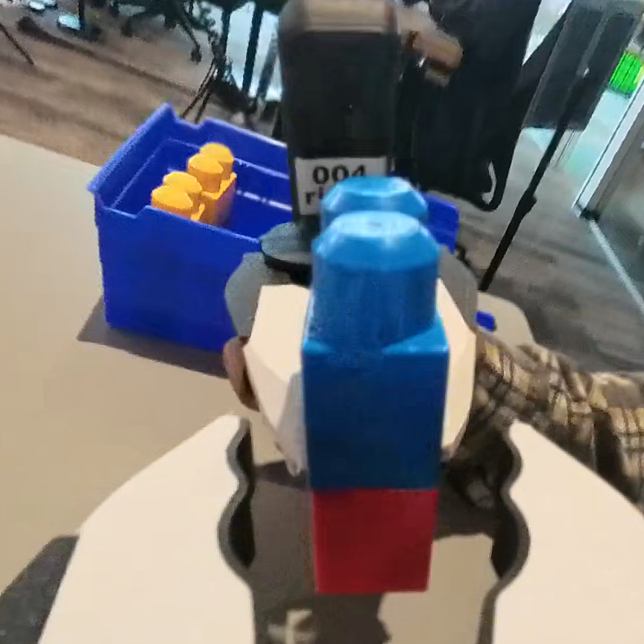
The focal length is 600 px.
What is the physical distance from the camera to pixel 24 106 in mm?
2815

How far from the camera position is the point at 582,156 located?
16.292 feet

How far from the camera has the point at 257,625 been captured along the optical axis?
0.232ft

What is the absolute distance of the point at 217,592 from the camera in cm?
7.7

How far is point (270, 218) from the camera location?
625 millimetres

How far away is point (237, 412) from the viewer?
0.430 m

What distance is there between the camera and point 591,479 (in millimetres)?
99
